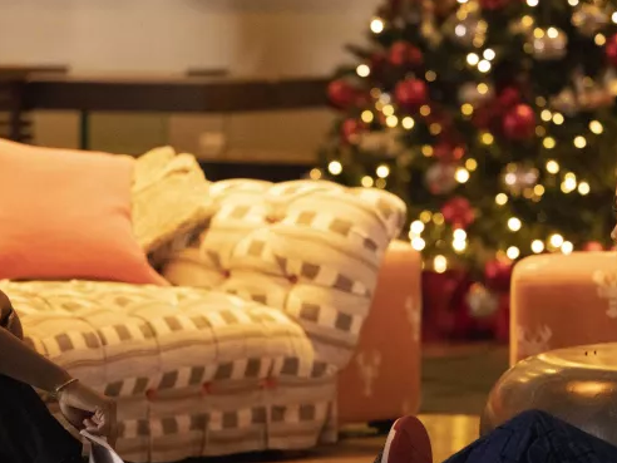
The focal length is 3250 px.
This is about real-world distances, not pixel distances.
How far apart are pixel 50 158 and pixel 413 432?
2.73m

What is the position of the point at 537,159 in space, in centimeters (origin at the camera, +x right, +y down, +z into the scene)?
(78, -24, 1106)

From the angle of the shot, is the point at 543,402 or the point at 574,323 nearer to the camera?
the point at 543,402

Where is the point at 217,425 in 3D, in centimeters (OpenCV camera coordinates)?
(-21, 45, 746)

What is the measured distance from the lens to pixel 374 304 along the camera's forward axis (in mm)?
8245

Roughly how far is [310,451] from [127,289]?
0.66 m

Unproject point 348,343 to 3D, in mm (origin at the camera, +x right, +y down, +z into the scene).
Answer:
(95, 268, 7789)

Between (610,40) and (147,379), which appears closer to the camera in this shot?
(147,379)

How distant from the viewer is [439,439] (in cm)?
805

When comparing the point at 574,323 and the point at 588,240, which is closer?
the point at 574,323

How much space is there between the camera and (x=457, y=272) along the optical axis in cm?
1126

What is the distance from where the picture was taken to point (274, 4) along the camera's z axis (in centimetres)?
1404

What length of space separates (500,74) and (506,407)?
5263 mm

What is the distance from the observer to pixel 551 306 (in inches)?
315

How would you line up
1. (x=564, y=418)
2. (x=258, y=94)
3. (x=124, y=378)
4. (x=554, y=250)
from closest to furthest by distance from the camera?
(x=564, y=418)
(x=124, y=378)
(x=554, y=250)
(x=258, y=94)

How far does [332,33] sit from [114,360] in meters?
7.10

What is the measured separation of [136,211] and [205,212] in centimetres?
18

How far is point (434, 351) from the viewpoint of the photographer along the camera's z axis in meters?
11.0

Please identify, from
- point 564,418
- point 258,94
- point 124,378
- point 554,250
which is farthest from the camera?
point 258,94

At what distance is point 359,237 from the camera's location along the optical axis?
7878 millimetres

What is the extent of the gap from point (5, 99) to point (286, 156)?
172 cm

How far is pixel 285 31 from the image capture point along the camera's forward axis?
552 inches

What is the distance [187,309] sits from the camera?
736 cm
